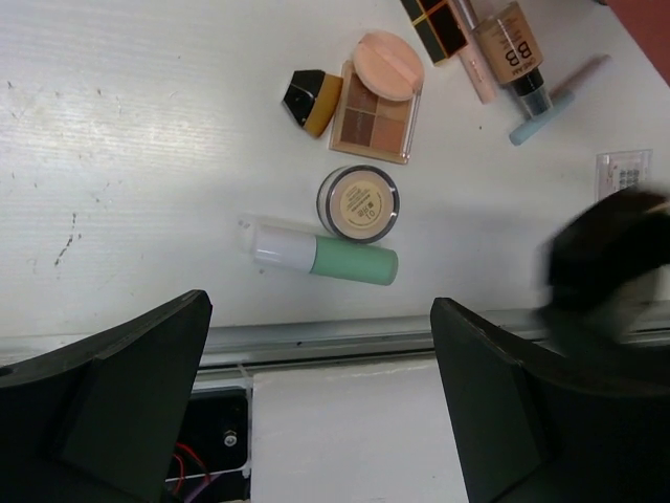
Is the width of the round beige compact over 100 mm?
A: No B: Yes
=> A
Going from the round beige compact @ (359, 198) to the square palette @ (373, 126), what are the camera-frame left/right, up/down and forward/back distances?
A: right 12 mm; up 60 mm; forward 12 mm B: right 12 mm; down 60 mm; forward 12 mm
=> A
